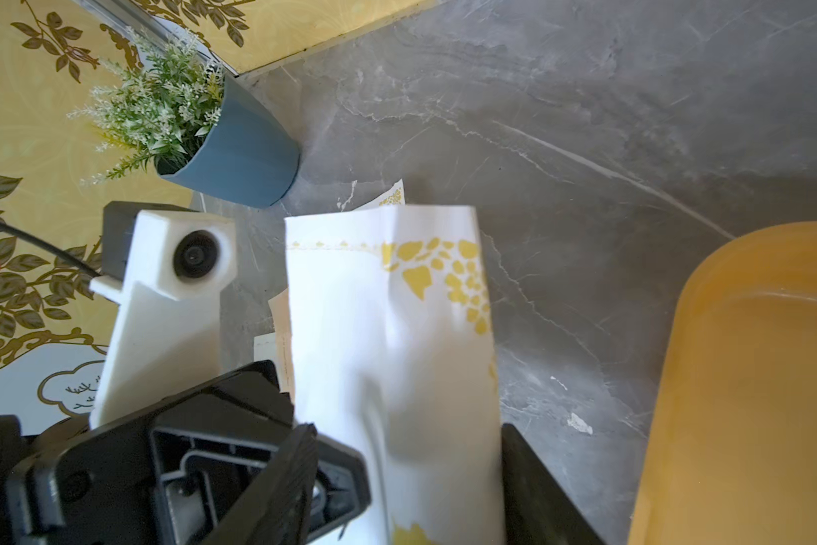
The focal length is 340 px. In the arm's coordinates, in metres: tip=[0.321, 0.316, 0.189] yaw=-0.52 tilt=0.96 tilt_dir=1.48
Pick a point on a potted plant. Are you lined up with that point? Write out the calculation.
Potted plant: at (182, 118)
Where the gripper would land, going straight down: (529, 416)
Error right in the picture ≈ -0.265 m
Error up in the picture ≈ 0.246 m
Picture right, in the arm's axes = (cos(yaw), sin(yaw)) = (cos(-0.52), sin(-0.52)) = (0.868, -0.497)
Picture up, in the arm's axes = (-sin(yaw), cos(yaw)) = (0.497, 0.868)
Move = error right × picture right + error up × picture up = -0.265 × (0.868, -0.497) + 0.246 × (0.497, 0.868) = (-0.108, 0.345) m
New position = tip + move = (0.321, 0.316) + (-0.108, 0.345) = (0.213, 0.661) m
Length of the move = √((-0.108)² + 0.345²) = 0.362 m
Lined up (within 0.02 m)? 0.362 ≥ 0.02, so no
